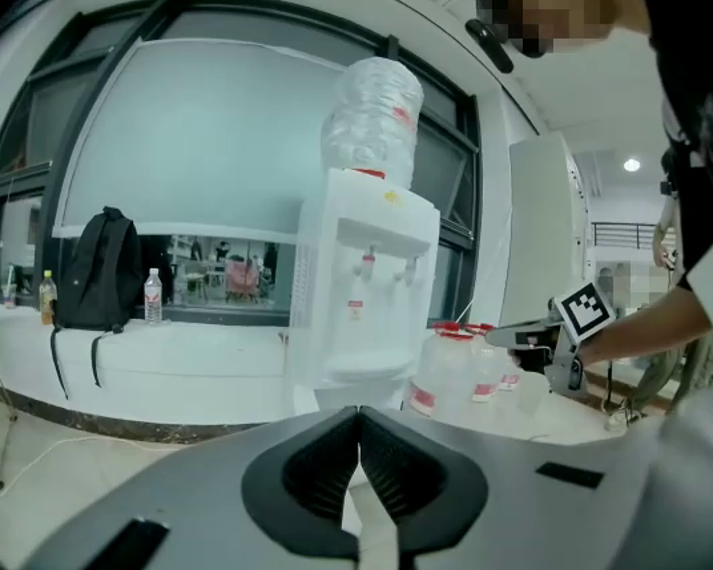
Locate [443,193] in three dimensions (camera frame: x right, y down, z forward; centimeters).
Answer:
(67.8, -72.9, 145.7)

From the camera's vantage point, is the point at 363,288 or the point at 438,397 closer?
the point at 363,288

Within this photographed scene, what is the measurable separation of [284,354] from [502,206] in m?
1.642

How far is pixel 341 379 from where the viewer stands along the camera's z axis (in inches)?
14.89

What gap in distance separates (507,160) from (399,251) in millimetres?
1533

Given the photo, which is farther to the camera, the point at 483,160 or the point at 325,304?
the point at 483,160

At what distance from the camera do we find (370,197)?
38.8 cm

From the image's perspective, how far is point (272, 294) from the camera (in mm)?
977

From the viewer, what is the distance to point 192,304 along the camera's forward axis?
81.3cm

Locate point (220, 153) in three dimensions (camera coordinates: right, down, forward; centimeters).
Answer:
(-63.1, -63.3, 75.7)

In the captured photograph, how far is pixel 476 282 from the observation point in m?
1.386

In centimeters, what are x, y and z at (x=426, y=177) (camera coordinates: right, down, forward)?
(50.6, -79.4, 135.5)

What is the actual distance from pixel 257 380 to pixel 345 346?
38.6 cm

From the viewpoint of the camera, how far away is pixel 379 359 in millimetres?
433

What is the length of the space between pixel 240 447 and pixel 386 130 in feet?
1.934

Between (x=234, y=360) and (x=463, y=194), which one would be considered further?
(x=463, y=194)

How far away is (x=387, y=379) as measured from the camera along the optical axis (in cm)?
44.1

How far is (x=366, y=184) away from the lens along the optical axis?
38.3cm

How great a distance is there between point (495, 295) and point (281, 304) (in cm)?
137.4

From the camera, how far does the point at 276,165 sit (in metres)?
0.883

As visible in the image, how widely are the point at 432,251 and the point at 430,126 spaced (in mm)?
1375

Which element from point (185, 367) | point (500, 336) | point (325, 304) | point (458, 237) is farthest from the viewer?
point (458, 237)

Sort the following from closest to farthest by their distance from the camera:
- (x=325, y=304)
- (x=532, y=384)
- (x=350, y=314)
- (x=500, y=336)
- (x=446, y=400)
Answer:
(x=500, y=336), (x=325, y=304), (x=350, y=314), (x=446, y=400), (x=532, y=384)
